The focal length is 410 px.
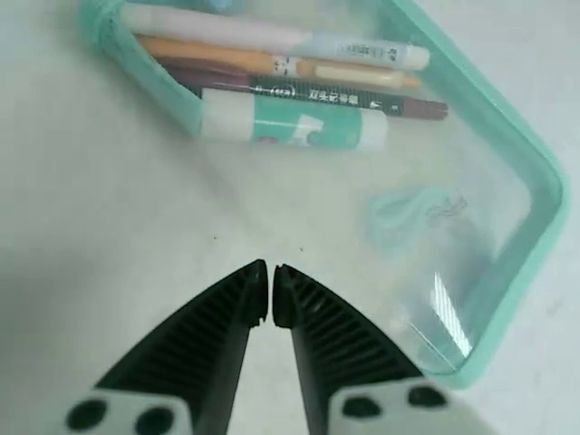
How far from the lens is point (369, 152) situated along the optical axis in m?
0.212

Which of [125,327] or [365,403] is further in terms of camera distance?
[125,327]

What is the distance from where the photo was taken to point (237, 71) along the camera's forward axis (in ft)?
0.613

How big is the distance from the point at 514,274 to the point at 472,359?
0.055 metres

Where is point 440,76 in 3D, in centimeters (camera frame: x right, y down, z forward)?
(8.0, -7.9, 23.0)

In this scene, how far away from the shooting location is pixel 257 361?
18.1cm

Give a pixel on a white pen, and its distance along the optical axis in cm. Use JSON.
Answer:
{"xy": [271, 39], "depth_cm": 18.8}

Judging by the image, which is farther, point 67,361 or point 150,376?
point 67,361

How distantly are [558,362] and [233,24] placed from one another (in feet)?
0.829

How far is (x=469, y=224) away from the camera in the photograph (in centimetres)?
22.8

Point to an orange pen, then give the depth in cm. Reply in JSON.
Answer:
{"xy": [271, 64], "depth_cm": 19.2}

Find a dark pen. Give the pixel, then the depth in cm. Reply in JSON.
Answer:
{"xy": [317, 93], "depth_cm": 19.6}

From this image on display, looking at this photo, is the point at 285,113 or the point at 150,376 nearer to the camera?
the point at 150,376

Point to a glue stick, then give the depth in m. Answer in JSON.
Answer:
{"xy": [290, 125], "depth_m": 0.184}

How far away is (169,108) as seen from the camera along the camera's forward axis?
179 millimetres

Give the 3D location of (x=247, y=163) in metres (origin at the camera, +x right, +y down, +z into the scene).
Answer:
(-0.023, -0.025, 0.191)

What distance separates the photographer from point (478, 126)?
23.5 centimetres

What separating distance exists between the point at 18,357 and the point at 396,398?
147 mm

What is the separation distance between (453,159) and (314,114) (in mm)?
90

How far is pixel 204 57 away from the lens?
0.598 feet

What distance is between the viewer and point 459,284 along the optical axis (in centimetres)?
22.3
